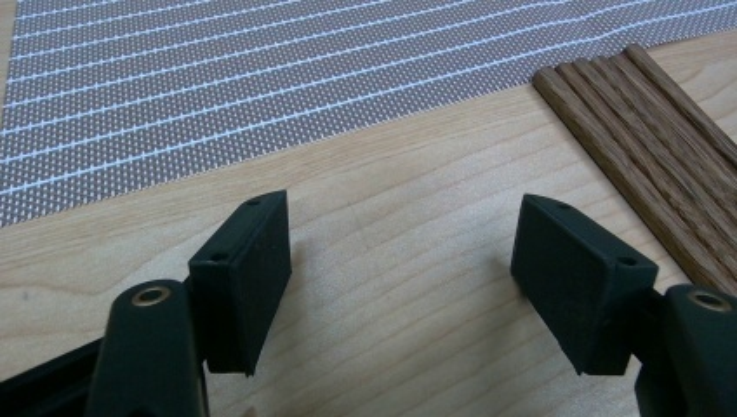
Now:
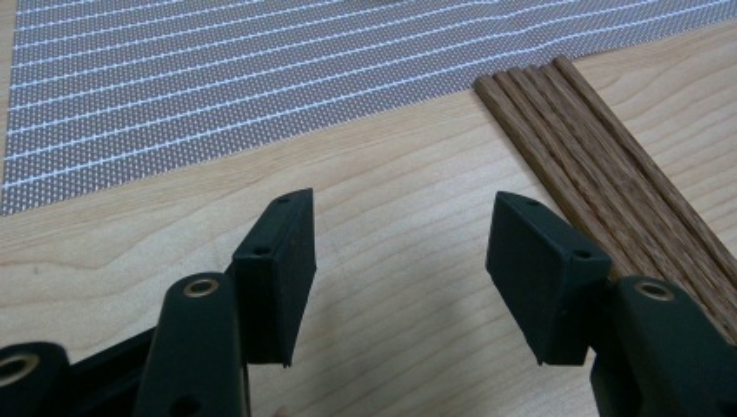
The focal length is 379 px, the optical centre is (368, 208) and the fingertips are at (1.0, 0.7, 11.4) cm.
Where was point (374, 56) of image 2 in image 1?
[415, 46]
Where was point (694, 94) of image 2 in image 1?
out of view
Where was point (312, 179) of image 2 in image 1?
[348, 188]
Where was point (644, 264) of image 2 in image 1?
out of view
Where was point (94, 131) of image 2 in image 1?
[98, 131]
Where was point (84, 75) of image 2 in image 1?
[88, 68]
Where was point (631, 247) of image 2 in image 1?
out of view
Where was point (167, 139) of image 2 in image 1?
[180, 141]
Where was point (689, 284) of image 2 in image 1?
out of view
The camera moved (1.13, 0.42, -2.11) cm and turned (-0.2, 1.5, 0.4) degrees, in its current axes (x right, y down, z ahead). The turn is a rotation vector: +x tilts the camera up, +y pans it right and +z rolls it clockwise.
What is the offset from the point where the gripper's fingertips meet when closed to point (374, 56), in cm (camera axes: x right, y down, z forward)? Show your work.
Match in image 1: (415, 46)
Lens distortion: small
With the camera's turn undone = (415, 46) rotated by (0.2, -1.5, -0.4) degrees = (404, 45)
Disparity in x = 404 - 374 = 30 px
Pixels from centre = 404 - 368 = 36 px
Depth = (focal length · move right - pixels from centre · move ahead) / disparity = (379 · 1.13 - 36 · (-2.11)) / 30 = (428.27 - (-75.96)) / 30 = 504.23 / 30 = 16.8 cm
Right of the camera = (x - centre x) · depth / focal length = (374 - 368) · 16.8 / 379 = 0.3 cm
Down from the camera = (y - centre y) · depth / focal length = (56 - 208) · 16.8 / 379 = -6.7 cm
From the fingertips = (right, down, depth) - fingertips = (0.3, -6.7, 16.8) - (1.0, 0.7, 11.4) = (-0.7, -7.4, 5.4) cm
Would closing now pinch that exact spot? no
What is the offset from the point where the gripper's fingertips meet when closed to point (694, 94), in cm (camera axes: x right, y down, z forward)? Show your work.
Match in image 1: out of view, so can't triangulate
Estimated depth ≈ 16.6 cm
Right of the camera ≈ 14.4 cm
Down from the camera ≈ -5.1 cm
From the fingertips = (right, down, depth) - fingertips = (14.4, -5.1, 16.6) - (1.0, 0.7, 11.4) = (13.4, -5.8, 5.2) cm
Would closing now pinch that exact spot? no
